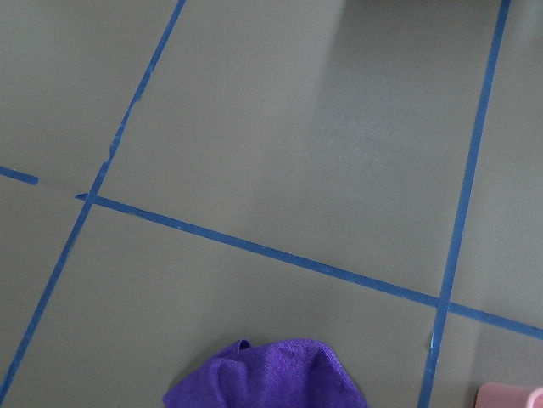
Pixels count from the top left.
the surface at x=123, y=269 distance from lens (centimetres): 42.7
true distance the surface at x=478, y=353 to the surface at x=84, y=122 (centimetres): 50.4
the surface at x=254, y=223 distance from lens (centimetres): 43.2
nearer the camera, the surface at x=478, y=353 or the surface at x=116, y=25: surface at x=478, y=353
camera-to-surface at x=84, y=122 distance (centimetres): 48.0
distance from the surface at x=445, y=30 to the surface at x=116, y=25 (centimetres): 42.1
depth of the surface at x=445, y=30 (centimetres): 48.3
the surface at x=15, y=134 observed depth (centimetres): 48.2
